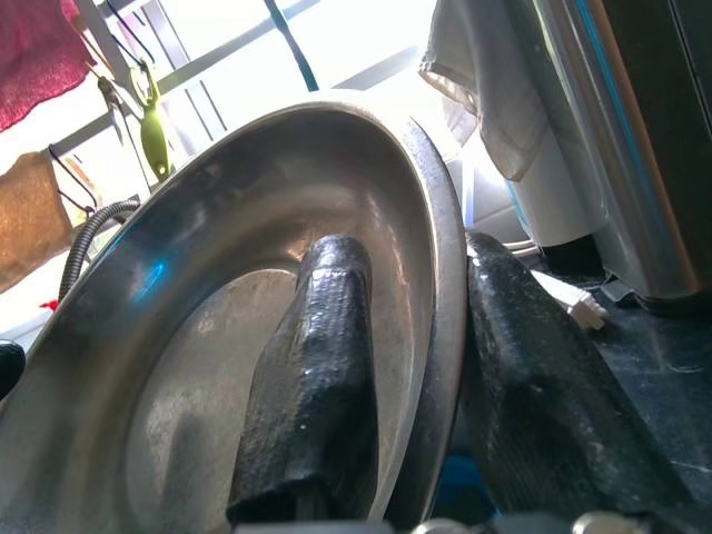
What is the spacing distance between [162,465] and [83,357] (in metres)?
0.072

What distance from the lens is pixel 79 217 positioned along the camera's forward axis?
58.1 cm

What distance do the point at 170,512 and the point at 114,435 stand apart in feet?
0.187

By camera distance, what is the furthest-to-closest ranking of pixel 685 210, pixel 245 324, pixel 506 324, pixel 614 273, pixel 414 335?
pixel 614 273, pixel 685 210, pixel 245 324, pixel 414 335, pixel 506 324

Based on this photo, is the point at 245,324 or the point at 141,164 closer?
the point at 245,324

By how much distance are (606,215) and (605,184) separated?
25 mm

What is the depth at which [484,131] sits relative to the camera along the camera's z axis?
1.141 feet

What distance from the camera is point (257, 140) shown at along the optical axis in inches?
7.12

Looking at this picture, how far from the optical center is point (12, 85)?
0.537 m

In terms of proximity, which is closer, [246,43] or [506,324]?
[506,324]

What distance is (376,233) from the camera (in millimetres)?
143

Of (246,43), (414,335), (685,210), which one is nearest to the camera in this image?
(414,335)

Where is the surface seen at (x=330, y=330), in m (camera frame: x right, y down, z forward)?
(-0.003, 0.010, 0.063)

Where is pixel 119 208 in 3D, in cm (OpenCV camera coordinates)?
(-24.7, -5.5, 46.7)

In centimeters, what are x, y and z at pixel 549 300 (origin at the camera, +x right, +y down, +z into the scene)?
(3.0, 0.6, 6.8)

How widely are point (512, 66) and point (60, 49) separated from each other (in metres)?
0.508

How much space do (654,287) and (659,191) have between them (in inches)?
2.35

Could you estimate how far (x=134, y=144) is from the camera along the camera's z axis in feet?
1.684

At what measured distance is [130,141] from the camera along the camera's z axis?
51.2cm

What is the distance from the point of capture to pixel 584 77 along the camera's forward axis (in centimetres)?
25.2

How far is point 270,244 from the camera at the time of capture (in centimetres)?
19.1

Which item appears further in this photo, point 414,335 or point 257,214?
point 257,214

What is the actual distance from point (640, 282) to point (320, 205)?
221mm
